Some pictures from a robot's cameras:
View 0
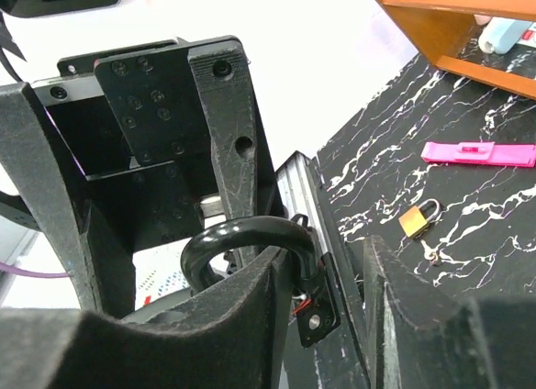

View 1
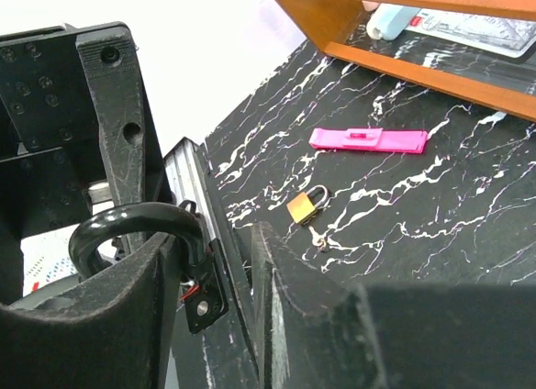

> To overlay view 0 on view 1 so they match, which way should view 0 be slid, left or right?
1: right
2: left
2
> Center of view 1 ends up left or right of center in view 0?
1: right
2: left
1
